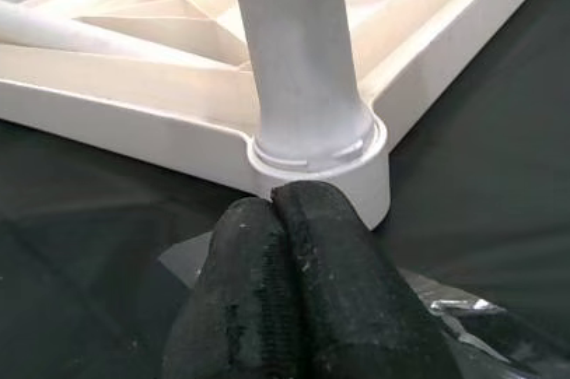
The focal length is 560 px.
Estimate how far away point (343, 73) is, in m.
0.20
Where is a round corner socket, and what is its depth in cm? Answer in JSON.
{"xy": [362, 178], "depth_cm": 20.6}
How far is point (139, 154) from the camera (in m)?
0.30
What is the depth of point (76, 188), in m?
0.30
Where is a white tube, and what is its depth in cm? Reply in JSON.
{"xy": [315, 129], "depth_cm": 20.4}
